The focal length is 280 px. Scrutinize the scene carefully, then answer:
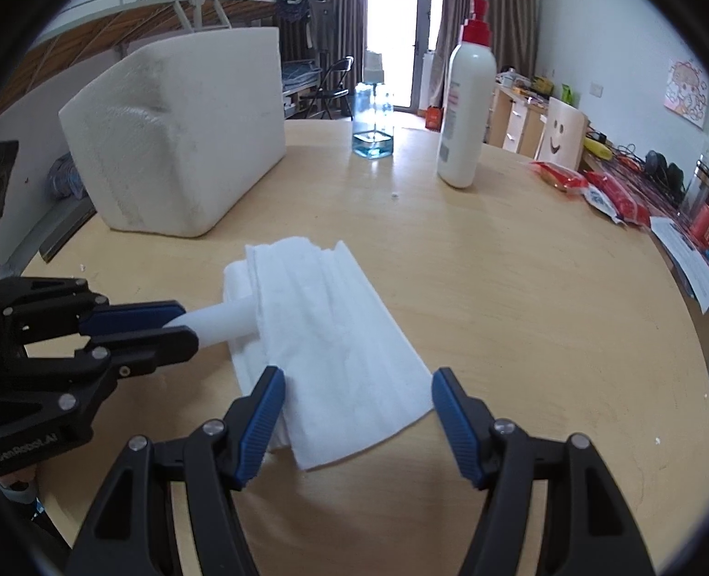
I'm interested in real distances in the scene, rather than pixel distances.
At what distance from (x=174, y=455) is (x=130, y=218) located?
0.242m

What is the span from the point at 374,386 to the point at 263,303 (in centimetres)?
7.3

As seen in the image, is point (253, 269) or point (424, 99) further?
point (424, 99)

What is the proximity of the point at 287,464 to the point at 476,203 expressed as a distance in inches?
9.87

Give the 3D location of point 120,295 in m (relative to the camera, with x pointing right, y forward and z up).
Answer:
(-0.184, 0.165, -0.003)

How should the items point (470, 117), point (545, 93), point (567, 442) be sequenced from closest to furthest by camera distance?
point (567, 442)
point (470, 117)
point (545, 93)

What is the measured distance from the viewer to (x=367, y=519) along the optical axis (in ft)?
0.283

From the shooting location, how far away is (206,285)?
0.170 m

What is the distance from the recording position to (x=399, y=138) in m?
0.344

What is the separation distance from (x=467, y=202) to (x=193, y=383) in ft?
0.842

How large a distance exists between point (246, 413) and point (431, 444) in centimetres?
8.0

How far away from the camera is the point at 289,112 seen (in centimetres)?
261.3

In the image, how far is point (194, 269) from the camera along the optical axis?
7.08 inches

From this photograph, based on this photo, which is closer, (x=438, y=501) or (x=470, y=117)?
(x=438, y=501)

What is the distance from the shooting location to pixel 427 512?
87 millimetres

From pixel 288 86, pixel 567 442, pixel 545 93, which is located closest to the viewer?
pixel 567 442

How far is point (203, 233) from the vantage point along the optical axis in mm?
204

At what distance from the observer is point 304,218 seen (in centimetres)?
21.6

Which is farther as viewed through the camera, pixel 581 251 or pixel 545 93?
pixel 545 93

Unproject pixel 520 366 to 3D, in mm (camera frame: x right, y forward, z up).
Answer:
(92, 132, -43)

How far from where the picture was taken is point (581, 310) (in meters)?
0.157

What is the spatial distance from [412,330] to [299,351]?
0.200 ft

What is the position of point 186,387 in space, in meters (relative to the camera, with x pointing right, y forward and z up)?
(-0.090, 0.123, -0.052)
